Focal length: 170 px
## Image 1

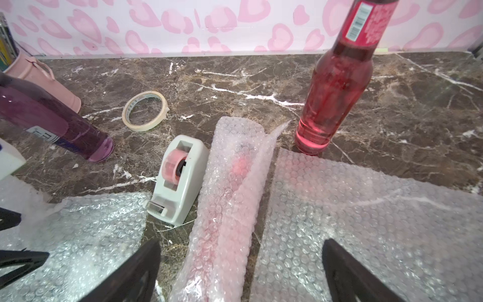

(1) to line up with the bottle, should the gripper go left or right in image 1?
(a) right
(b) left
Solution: a
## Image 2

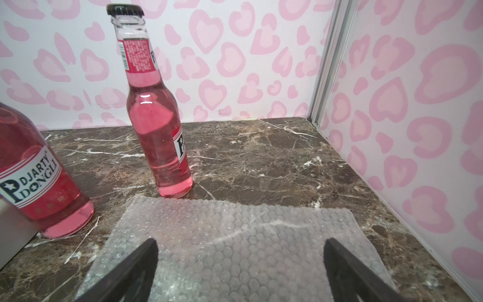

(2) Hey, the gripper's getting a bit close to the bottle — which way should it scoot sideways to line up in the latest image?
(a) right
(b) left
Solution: b
